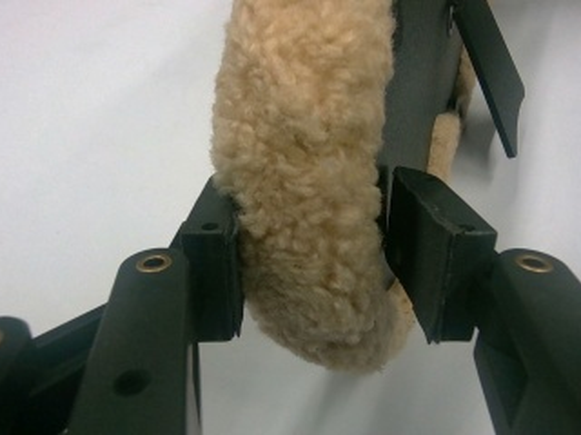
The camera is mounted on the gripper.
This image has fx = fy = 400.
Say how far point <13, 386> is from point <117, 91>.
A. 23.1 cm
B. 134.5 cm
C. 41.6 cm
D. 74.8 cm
A
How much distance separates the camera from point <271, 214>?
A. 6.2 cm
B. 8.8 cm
B
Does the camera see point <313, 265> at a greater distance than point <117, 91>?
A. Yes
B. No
B
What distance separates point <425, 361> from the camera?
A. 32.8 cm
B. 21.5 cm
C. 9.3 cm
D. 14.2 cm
D
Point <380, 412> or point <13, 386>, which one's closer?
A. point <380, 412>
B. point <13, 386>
B
